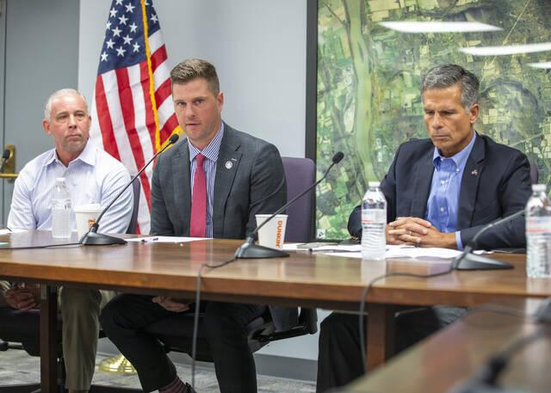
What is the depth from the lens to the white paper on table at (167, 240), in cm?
454.9
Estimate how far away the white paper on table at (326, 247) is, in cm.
428.9
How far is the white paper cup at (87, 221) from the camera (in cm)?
459.5
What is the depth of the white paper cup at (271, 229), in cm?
422.5
